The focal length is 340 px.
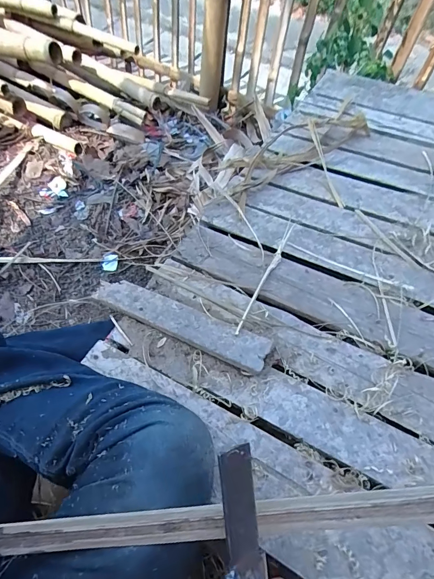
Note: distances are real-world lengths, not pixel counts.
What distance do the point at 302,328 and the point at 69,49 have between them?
51.76 inches

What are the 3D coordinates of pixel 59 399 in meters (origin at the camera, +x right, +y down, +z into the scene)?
(-0.184, 0.129, 0.375)

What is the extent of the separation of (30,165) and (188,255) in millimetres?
924

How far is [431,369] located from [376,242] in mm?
244

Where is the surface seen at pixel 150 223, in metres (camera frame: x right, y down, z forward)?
(-0.214, -0.201, 1.106)

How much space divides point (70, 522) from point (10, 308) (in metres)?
0.79

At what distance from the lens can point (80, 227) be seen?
1.10 meters

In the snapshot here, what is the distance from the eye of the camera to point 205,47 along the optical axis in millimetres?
1349

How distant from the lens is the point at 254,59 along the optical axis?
145.5cm

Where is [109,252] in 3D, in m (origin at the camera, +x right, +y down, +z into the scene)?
(-0.326, -0.105, 1.029)

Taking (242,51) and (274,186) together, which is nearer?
(274,186)

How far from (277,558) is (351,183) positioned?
0.68 metres

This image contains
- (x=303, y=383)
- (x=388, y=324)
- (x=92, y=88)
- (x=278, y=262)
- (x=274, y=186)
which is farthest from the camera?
(x=92, y=88)

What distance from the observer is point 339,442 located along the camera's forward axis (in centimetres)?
44.0

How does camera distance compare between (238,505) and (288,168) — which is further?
(288,168)

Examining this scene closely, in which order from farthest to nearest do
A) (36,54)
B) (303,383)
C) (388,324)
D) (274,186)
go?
(36,54)
(274,186)
(388,324)
(303,383)

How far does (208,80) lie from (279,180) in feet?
2.97

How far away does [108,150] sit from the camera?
1.34 metres

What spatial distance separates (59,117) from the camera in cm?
137.4

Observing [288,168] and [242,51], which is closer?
[288,168]

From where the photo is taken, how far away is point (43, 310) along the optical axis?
35.84 inches

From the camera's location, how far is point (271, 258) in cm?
62.4

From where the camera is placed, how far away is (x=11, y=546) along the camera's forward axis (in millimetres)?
290
